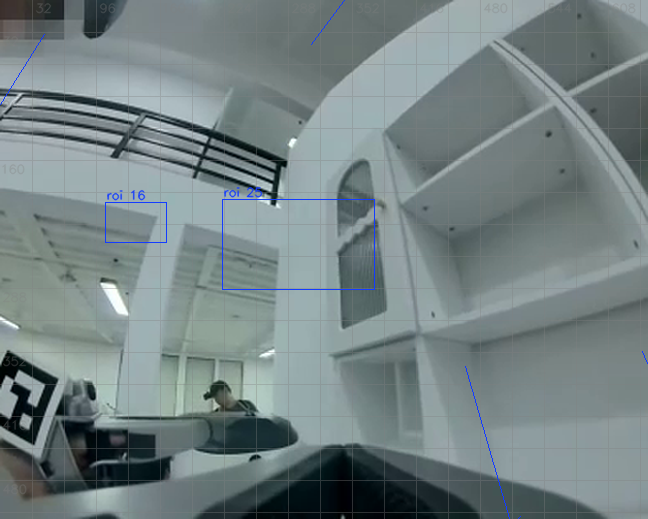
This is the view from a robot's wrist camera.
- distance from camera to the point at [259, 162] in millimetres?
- 2783 mm
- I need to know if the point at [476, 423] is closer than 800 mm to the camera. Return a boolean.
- True
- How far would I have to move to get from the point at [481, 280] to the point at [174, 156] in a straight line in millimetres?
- 2776 mm
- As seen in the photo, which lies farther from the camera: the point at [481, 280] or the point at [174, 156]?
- The point at [174, 156]
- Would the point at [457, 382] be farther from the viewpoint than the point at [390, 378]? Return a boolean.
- False
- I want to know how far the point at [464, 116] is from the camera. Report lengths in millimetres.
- 688 mm
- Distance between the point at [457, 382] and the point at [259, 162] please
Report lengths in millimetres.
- 2876 mm
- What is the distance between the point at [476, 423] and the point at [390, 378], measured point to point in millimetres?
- 305 mm
